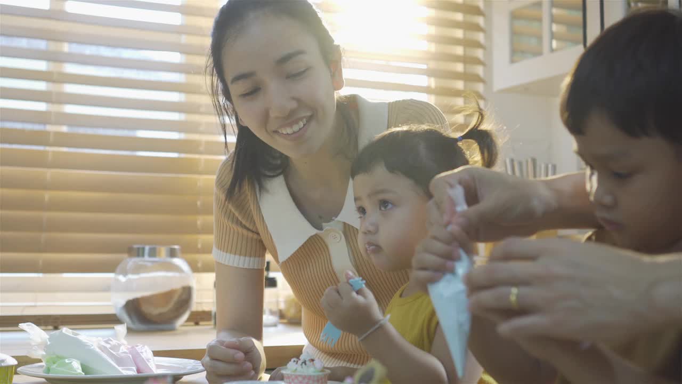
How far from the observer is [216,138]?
2570 millimetres

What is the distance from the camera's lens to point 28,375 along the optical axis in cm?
102

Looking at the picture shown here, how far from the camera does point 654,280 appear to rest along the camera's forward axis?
1.74 ft

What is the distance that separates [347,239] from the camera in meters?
1.44

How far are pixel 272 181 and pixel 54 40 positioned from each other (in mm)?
1252

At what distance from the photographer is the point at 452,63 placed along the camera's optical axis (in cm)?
297

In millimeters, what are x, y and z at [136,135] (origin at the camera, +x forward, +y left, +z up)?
(2467, 748, 207)

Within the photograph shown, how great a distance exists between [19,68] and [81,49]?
0.72 ft

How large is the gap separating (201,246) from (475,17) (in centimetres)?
154

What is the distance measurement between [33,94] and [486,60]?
1828 mm

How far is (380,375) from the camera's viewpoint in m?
0.72

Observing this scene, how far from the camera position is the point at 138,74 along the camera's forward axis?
2.48 m

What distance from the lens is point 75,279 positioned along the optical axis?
239 cm

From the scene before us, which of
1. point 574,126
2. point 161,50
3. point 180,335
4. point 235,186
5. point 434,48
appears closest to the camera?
point 574,126

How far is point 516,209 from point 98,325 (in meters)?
1.75

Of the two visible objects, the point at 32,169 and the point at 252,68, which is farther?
the point at 32,169

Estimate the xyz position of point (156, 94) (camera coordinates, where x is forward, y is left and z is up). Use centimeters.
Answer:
(250, 68, 36)

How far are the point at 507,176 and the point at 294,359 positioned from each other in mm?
396

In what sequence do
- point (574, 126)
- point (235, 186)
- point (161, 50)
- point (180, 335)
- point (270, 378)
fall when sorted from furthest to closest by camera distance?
point (161, 50) > point (180, 335) > point (235, 186) > point (270, 378) > point (574, 126)

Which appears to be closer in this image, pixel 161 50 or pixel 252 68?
pixel 252 68

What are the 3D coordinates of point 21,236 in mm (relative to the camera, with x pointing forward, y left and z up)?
(2293, 1086, -151)

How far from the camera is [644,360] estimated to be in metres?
0.63
